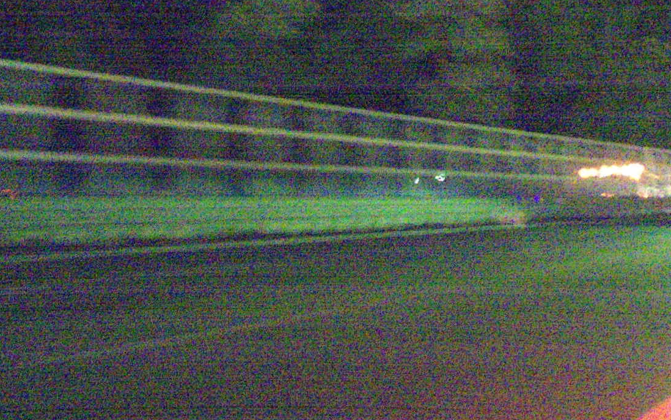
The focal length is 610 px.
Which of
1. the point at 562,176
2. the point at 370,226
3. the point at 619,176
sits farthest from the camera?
the point at 619,176

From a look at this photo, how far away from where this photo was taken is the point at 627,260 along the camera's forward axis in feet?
44.4

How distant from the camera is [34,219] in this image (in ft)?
41.7

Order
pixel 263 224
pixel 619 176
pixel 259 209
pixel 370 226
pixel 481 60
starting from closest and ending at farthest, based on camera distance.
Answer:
pixel 259 209 < pixel 263 224 < pixel 370 226 < pixel 619 176 < pixel 481 60

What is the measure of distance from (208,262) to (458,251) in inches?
247

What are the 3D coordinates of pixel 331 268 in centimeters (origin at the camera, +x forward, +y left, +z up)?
(1113, 10, -102)

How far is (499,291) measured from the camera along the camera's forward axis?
9.24 m

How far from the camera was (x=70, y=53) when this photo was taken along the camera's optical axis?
77.0ft

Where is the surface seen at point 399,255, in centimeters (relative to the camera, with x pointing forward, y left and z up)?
(1384, -139, -96)

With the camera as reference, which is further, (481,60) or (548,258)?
(481,60)

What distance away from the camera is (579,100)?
48621 mm

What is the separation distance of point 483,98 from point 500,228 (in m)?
14.8

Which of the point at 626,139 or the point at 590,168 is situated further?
the point at 626,139

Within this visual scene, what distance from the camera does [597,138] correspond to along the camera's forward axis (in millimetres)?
41175

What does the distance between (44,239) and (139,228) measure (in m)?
2.11

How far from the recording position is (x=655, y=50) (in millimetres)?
61652

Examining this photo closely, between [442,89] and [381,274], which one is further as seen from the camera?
[442,89]

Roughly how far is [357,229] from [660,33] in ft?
208

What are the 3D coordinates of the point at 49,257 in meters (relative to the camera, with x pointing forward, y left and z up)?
(11.78, 5.82, -0.94)

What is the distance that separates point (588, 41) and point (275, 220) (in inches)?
1487

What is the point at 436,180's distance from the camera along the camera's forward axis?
32.0 metres

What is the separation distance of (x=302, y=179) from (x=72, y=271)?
576 inches

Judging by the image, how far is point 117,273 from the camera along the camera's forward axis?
9874mm
